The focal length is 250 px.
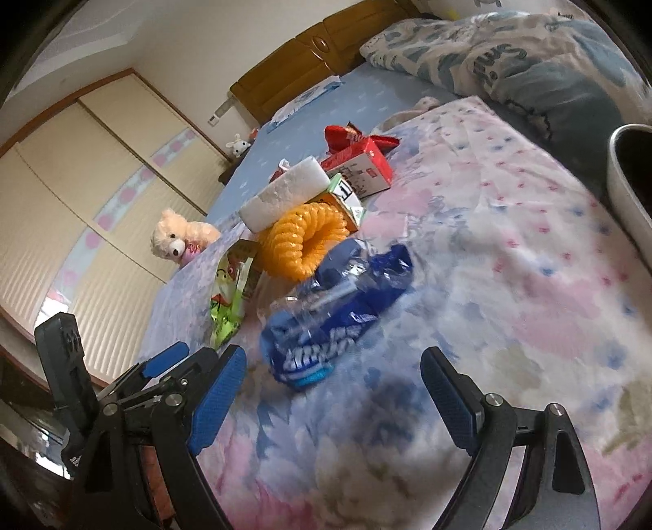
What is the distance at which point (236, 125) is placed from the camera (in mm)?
1990

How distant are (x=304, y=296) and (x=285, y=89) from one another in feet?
7.50

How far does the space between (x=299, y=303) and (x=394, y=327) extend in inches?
2.33

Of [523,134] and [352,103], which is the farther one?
[352,103]

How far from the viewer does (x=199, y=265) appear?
1.576 ft

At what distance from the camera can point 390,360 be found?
5.41 inches

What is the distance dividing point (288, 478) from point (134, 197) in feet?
6.47

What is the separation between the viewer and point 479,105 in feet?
0.76

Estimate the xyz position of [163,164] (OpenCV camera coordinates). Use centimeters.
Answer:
(-140.0, -95.4, 158.3)

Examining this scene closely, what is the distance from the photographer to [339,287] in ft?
0.44

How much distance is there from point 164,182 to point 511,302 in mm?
2212

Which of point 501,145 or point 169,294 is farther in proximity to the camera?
point 169,294

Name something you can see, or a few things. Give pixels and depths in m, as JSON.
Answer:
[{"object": "green bag", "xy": [228, 298], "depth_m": 0.234}, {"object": "red carton", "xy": [363, 163], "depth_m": 0.214}, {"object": "blue wrapper", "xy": [338, 310], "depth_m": 0.130}]

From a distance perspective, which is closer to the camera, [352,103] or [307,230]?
[307,230]

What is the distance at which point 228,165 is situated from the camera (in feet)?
7.57

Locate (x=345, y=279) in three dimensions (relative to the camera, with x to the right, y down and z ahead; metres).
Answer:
(0.008, 0.000, 0.136)

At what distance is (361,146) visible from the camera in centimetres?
21.2

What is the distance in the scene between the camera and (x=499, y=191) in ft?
0.49
